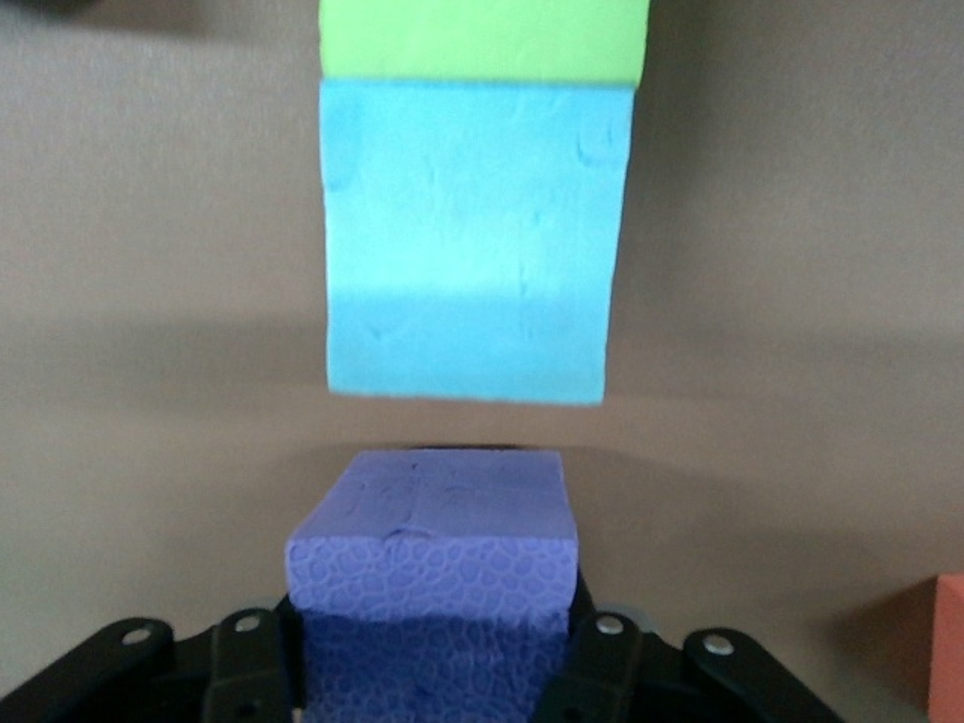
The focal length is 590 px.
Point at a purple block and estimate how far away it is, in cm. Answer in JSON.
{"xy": [433, 561], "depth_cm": 11.6}
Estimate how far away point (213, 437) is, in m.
0.191
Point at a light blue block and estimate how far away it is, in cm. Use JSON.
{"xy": [473, 196], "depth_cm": 11.9}
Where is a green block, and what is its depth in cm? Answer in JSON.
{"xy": [530, 41], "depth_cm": 10.9}
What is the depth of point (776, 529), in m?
0.187
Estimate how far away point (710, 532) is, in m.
0.189
